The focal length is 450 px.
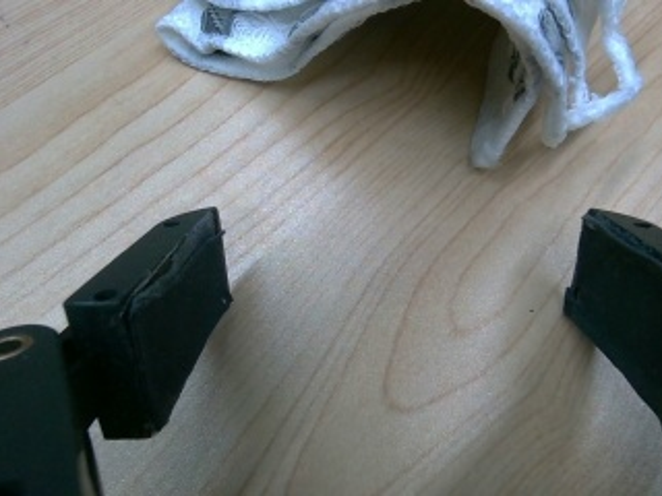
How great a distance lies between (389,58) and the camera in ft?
0.427

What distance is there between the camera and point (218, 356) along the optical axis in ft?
0.319

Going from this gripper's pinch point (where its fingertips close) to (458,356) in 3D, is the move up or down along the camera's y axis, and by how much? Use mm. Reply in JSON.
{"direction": "down", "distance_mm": 21}

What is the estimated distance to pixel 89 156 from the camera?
0.398 ft

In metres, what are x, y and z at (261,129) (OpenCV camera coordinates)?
(-0.018, -0.032, 0.122)

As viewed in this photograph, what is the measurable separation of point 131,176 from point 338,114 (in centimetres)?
5.6

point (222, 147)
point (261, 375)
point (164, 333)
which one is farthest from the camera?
point (222, 147)

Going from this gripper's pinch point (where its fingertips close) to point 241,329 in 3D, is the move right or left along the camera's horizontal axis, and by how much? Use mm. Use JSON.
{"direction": "left", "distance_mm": 39}

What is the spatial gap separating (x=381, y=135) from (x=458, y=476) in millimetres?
82

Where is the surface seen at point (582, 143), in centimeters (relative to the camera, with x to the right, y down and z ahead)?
(6.7, -2.8, 11.4)

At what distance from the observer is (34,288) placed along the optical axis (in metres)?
0.106

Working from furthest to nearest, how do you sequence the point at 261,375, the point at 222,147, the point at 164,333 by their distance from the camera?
the point at 222,147
the point at 261,375
the point at 164,333

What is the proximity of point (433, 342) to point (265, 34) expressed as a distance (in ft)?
0.296

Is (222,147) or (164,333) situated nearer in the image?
(164,333)

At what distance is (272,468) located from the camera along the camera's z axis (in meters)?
0.087

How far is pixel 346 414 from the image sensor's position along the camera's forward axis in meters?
0.090

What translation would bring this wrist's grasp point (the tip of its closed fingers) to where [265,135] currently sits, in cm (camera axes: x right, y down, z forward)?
(-3.7, -3.2, 1.1)

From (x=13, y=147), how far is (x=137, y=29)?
5.0 centimetres

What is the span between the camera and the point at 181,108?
0.415 ft

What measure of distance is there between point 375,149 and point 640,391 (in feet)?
0.259

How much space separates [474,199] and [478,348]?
3.7 centimetres

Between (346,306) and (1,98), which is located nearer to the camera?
(346,306)

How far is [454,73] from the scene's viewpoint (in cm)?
12.7

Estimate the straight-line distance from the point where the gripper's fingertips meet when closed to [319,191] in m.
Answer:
0.028

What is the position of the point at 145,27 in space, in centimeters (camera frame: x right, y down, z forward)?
(-5.6, -6.7, 14.1)

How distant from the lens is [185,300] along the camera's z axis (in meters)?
0.077

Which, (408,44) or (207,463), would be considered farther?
(408,44)
